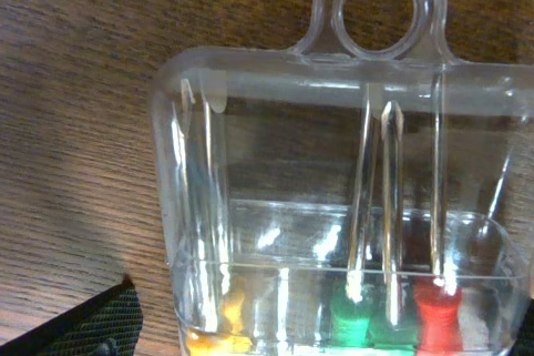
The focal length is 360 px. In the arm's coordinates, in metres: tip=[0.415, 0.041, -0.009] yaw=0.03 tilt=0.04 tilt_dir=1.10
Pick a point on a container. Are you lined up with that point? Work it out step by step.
Container: at (370, 169)
Spot straight below the gripper: (310, 303)
Error right in the image ≈ 0.012 m
Error up in the image ≈ 0.040 m
Image right, in the arm's axes = (cos(yaw), sin(yaw)) = (cos(0.03), sin(0.03)) = (1.000, 0.030)
Image up, in the arm's axes = (-sin(yaw), cos(yaw)) = (-0.030, 1.000)
Move = error right × image right + error up × image up = 0.012 × (1.000, 0.030) + 0.040 × (-0.030, 1.000) = (0.011, 0.040) m
Target = tip + move = (0.415, 0.041) + (0.011, 0.040) = (0.426, 0.081) m
Distance to move = √(0.011² + 0.040²) = 0.041 m
Lined up (within 0.02 m)? 0.041 ≥ 0.02, so no
